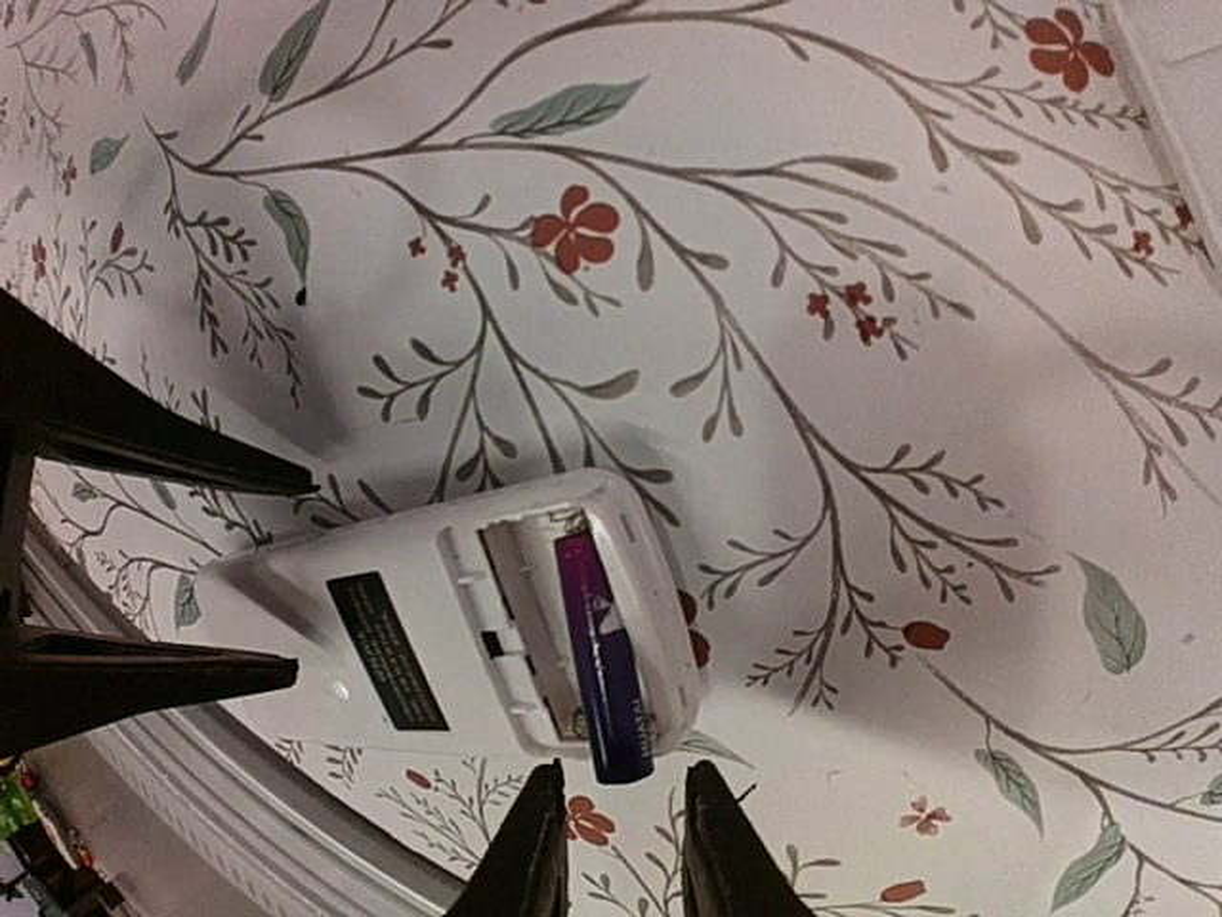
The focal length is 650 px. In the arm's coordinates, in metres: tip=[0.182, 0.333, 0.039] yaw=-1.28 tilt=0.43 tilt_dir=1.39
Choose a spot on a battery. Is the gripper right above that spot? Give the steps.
Battery: pixel (608, 660)
Spot straight below the gripper: (653, 736)
Offset right in the picture: about -0.007 m
Offset up in the picture: about 0.016 m
Picture right, in the arm's axes = (cos(yaw), sin(yaw)) = (cos(-1.28), sin(-1.28)) = (0.287, -0.958)
Picture up, in the arm's axes = (-sin(yaw), cos(yaw)) = (0.958, 0.287)
Move = offset right * picture right + offset up * picture up = -0.007 * (0.287, -0.958) + 0.016 * (0.958, 0.287) = (0.013, 0.011) m
New position = tip + move = (0.182, 0.333) + (0.013, 0.011) = (0.195, 0.344) m
Distance to move = sqrt(0.013^2 + 0.011^2) = 0.017 m
Lined up (within 0.02 m)? 0.017 < 0.02, so yes
